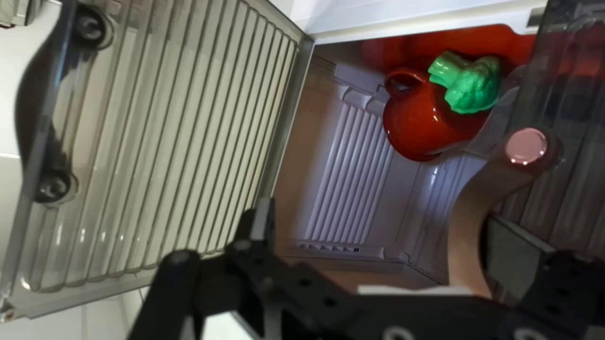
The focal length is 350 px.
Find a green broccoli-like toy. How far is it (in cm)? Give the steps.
Location: (469, 78)
Endpoints: (459, 113), (466, 60)
Apparent size = sqrt((466 - 459)^2 + (113 - 60)^2) = 53 px
Physical size ≈ 4.8 cm
Distance = focal length * physical size / apparent size = 350 * 4.8 / 53 = 31.7 cm
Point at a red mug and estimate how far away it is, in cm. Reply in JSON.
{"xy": [427, 129], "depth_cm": 36.7}
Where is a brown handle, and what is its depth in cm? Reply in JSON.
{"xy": [402, 71], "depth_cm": 36.0}
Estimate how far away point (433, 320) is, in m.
0.086
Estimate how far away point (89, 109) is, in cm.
17.2
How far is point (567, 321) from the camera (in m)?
0.079
